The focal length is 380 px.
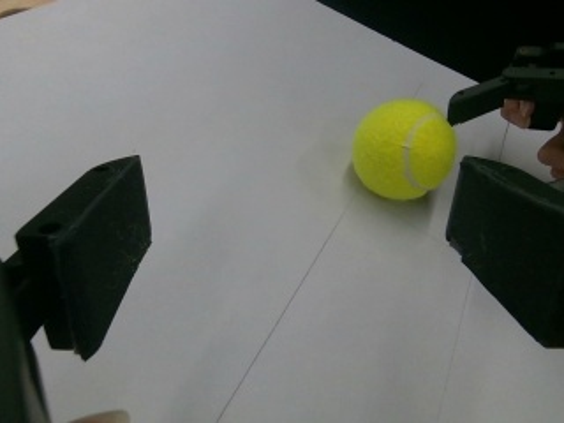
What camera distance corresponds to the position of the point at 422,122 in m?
0.233

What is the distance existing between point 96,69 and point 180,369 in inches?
8.99

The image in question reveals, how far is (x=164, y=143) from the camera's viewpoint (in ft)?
0.831

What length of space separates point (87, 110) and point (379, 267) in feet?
0.716

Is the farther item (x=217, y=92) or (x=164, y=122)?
(x=217, y=92)

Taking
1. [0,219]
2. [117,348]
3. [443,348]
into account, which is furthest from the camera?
[443,348]

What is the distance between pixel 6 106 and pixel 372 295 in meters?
0.256

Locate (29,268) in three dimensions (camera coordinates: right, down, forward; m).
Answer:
(-0.045, 0.010, 0.066)

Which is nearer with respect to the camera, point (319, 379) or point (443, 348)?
point (319, 379)

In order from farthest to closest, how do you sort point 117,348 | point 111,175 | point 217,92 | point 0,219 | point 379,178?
point 217,92, point 379,178, point 0,219, point 117,348, point 111,175

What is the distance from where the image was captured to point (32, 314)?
0.067 m

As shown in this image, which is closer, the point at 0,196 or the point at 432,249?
the point at 0,196

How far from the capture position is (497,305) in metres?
0.244

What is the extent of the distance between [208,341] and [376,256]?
117mm

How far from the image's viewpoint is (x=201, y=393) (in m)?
0.167

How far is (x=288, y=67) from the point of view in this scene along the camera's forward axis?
0.352 metres

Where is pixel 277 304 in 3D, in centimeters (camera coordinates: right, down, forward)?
(-0.2, 4.9, 20.4)

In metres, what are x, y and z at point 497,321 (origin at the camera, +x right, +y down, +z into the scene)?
(0.133, 0.068, 0.237)

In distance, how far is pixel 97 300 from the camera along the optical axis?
0.246 feet

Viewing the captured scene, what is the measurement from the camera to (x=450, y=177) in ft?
1.029

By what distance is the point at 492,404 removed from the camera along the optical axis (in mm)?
202

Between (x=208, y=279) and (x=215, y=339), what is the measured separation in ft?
0.106

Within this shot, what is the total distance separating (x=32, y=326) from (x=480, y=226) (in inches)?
3.38
